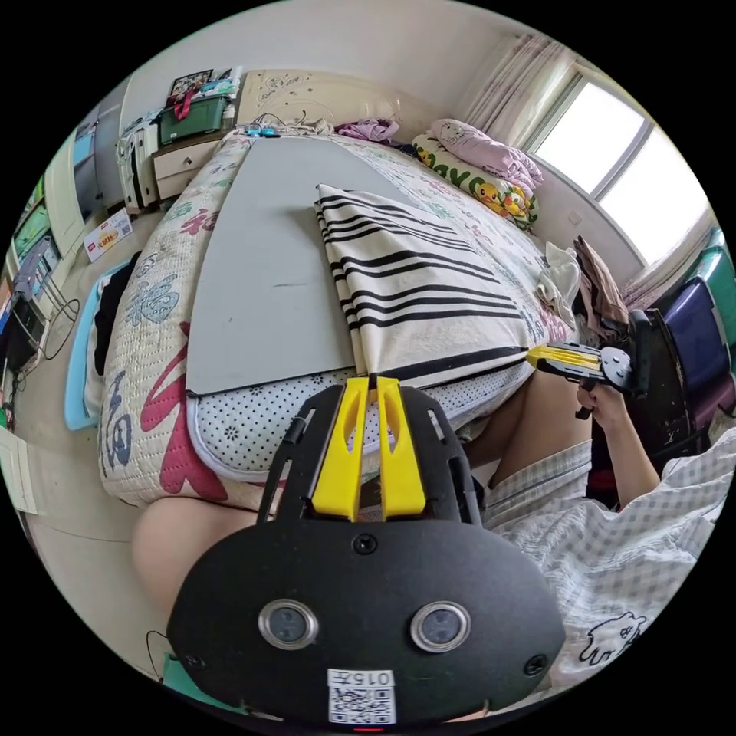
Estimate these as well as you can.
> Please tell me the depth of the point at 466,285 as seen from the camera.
Its depth is about 29.9 centimetres.
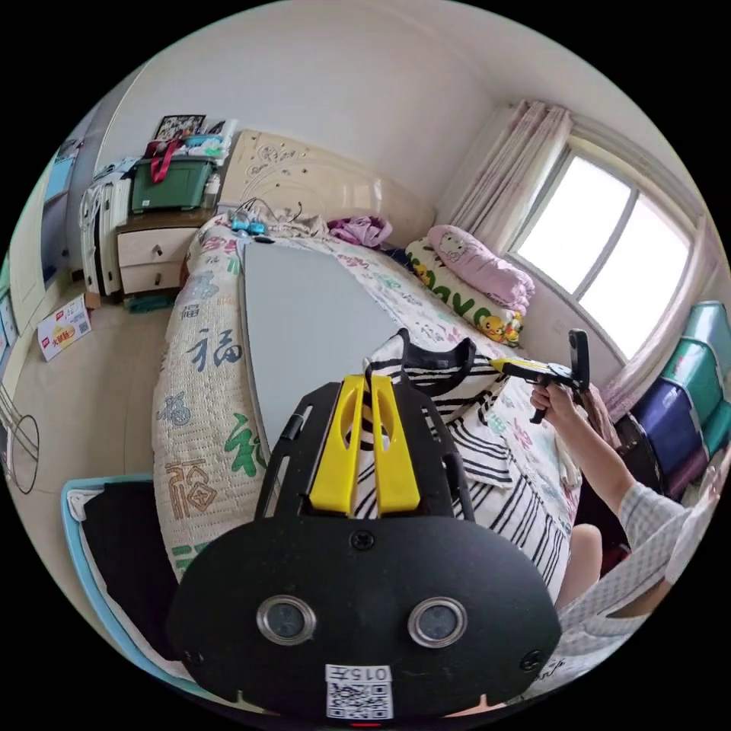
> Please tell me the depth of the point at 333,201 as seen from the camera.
Its depth is about 148.3 centimetres.
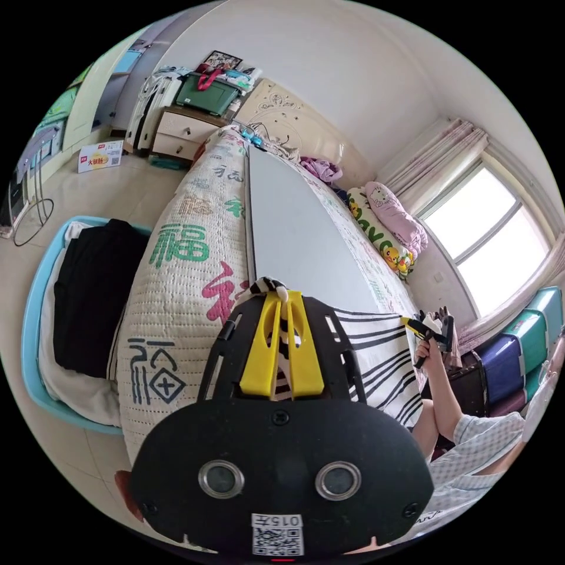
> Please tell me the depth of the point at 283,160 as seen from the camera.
Its depth is about 120.0 centimetres.
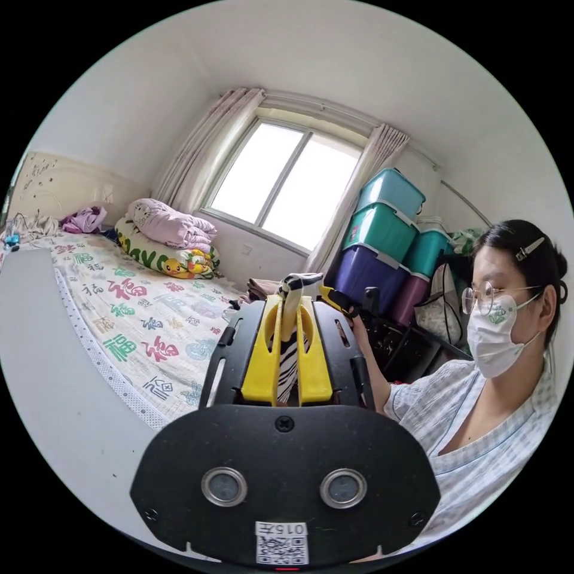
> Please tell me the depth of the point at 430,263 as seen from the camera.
Its depth is about 89.9 centimetres.
